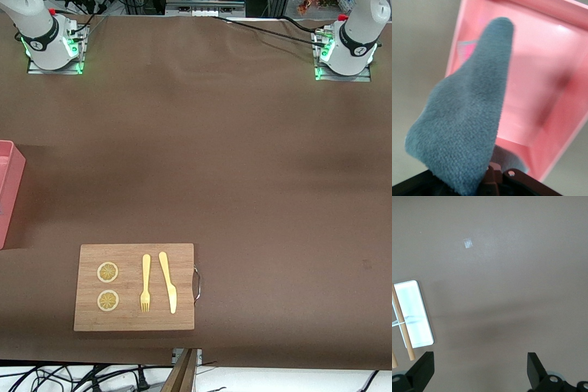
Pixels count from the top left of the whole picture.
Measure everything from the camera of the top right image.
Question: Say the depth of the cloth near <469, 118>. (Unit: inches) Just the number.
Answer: 4.4

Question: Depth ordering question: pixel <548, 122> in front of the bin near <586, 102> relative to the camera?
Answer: Nope

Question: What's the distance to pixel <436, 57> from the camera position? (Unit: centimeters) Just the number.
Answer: 34.2

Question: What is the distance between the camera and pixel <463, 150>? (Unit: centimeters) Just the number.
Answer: 10.1

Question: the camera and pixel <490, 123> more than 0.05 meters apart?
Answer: Yep

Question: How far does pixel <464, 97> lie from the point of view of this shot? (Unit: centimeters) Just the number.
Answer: 12.2

